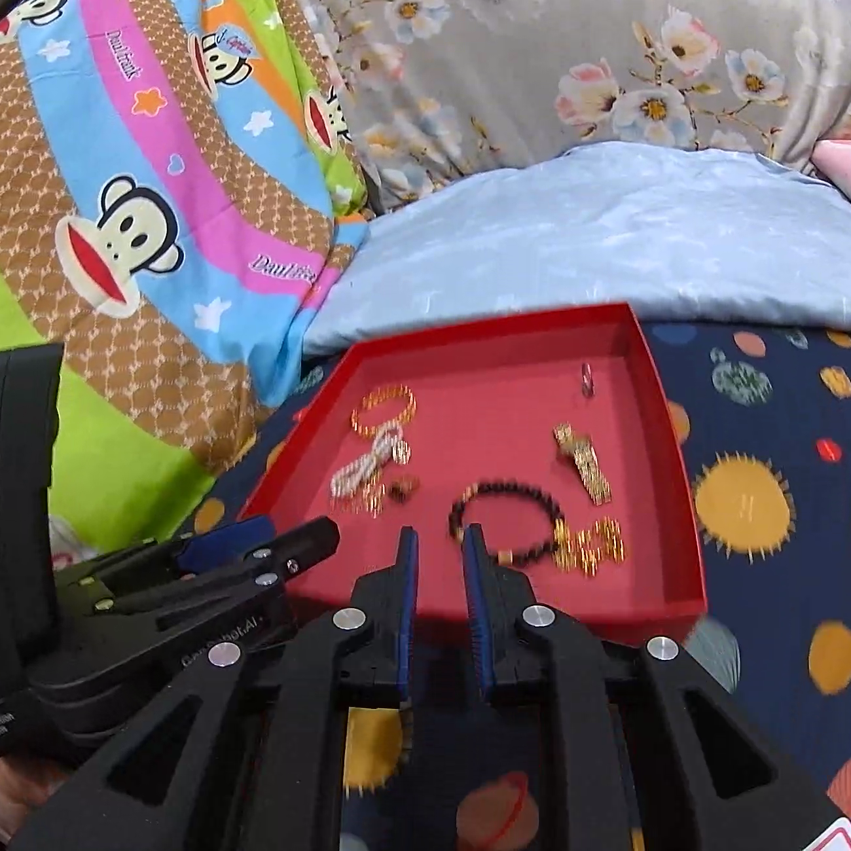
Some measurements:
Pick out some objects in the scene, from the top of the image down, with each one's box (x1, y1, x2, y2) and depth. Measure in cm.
red box: [241, 304, 706, 644], 31.6 cm
gold bracelet: [350, 384, 416, 439], 35.8 cm
white pearl necklace: [329, 422, 410, 499], 29.2 cm
black bead bracelet: [448, 480, 564, 567], 21.7 cm
gold chain: [554, 517, 626, 577], 19.3 cm

